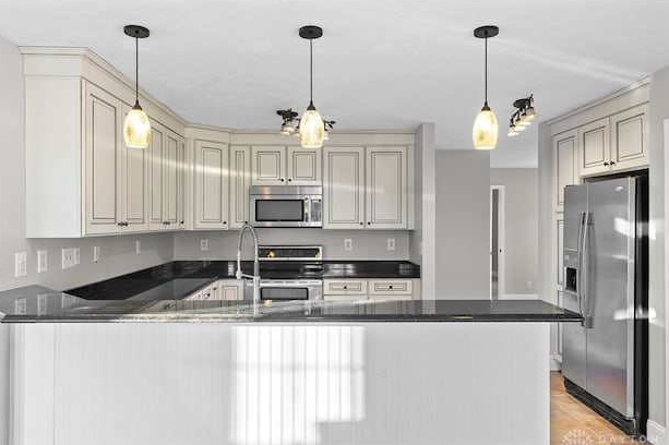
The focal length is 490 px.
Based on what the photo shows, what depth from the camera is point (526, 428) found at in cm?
205

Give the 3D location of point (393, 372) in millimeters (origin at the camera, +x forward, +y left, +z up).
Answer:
(2051, -249, -635)

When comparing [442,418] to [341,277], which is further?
[341,277]

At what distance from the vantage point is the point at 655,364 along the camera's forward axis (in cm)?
304

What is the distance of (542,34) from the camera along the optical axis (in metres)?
2.39

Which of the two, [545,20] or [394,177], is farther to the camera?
[394,177]

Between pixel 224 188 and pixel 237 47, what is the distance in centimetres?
243

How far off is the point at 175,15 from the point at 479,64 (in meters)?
1.70

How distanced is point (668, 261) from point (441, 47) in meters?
1.89

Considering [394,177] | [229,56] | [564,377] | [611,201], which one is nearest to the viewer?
[229,56]

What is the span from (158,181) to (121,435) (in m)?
2.26

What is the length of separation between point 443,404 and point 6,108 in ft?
8.22

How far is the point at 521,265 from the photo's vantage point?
8272 mm

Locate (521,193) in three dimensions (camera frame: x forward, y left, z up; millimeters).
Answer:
(8257, -3168, 491)

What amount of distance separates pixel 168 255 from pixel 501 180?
224 inches

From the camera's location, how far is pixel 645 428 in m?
3.14

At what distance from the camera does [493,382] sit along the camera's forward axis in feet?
6.73

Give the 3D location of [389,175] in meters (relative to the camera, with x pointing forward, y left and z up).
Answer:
(4.88, -0.55, 0.48)

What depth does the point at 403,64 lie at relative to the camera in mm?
2851

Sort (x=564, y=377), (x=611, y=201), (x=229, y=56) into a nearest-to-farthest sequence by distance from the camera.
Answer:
(x=229, y=56) → (x=611, y=201) → (x=564, y=377)

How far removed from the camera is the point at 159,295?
10.8ft

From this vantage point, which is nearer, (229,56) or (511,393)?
(511,393)

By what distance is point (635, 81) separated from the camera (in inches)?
126
